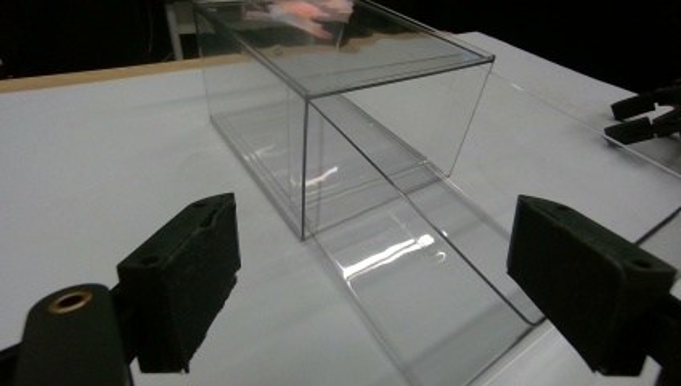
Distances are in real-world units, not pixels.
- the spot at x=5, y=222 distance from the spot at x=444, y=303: 29.7 centimetres
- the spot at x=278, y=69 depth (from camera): 19.2 centimetres
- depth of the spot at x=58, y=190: 26.1 centimetres
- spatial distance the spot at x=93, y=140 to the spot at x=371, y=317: 28.7 centimetres
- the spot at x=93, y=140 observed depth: 31.0 centimetres
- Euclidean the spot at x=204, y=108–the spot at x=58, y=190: 15.5 centimetres
